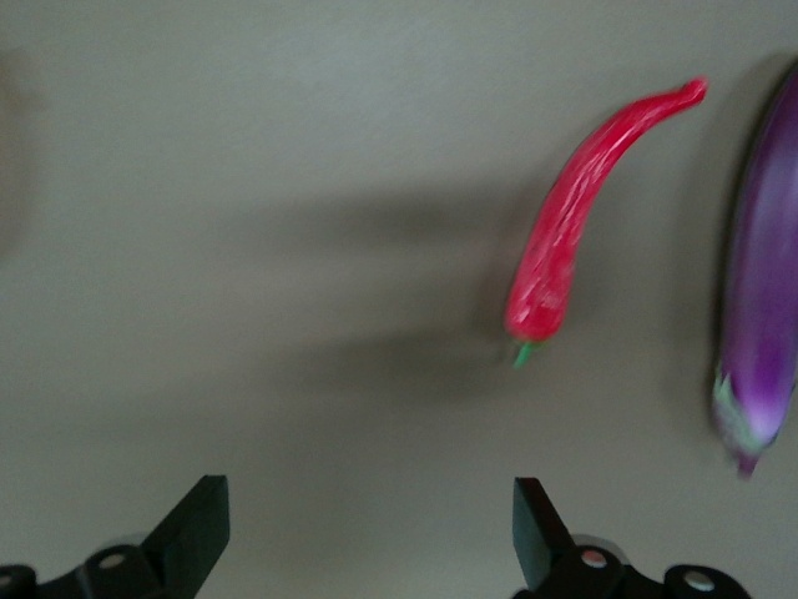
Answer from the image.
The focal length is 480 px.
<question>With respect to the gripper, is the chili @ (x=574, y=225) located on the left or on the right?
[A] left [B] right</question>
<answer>B</answer>
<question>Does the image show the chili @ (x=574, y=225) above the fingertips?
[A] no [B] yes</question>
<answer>B</answer>
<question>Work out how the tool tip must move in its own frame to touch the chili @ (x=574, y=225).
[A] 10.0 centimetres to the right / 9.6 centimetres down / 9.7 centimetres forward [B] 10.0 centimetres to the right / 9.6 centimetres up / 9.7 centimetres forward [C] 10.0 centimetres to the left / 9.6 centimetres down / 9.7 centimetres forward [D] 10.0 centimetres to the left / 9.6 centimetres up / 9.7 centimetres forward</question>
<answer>B</answer>
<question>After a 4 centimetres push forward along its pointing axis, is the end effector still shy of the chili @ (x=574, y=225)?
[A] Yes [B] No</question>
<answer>A</answer>
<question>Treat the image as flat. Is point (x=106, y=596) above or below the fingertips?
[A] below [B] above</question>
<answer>A</answer>
